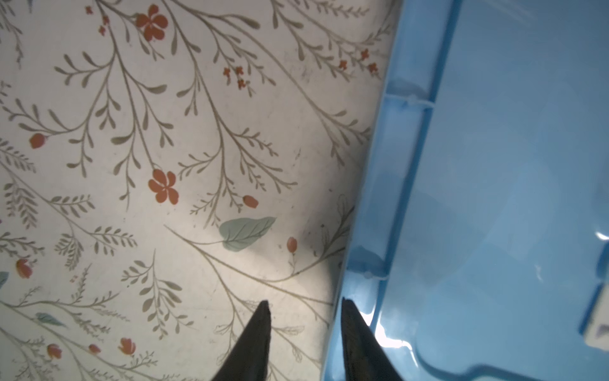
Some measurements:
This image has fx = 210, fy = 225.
Q: With depth held fixed, what translation aligns the gripper with the blue lid? [cm] Digits only. Positive means left and down.
A: [-8.5, -0.6]
Q: Is the blue lid still farther away than 4 cm along the line the tool tip is pointing?
A: No.
